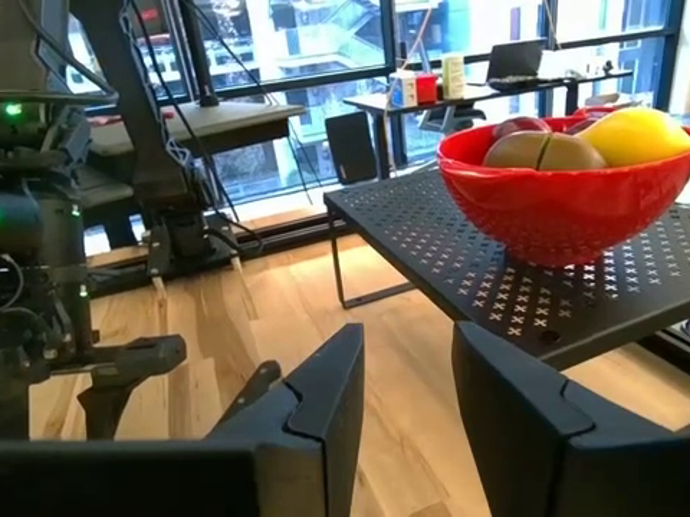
Who is nearer to the camera, the surface at [467, 445] or the red bowl at [567, 190]? Answer in JSON. Answer: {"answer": "red bowl at [567, 190]"}
The surface at [490, 300] and the surface at [674, 35]: which is further from the camera? Answer in JSON. Answer: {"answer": "surface at [674, 35]"}
Estimate how far from the lens the surface at [120, 125] is. Measure in centimeters. A rough figure will do. Answer in JSON. Answer: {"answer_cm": 114}
Looking at this photo, what's the depth of the surface at [32, 359] in centimeters? A rough figure will do. Answer in JSON. Answer: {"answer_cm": 29}
What is the distance between the camera and the surface at [227, 71] in centimeters? A rough figure will do. Answer in JSON. Answer: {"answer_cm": 341}
how far between the red bowl at [567, 190] and the surface at [490, 300]
Measure in centimeters. A rough figure will do. Answer in JSON. Answer: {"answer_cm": 7}
How far does the surface at [567, 335] lie from the point of view of this shot in centimeters? A rough figure will do. Answer in JSON. Answer: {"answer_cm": 22}
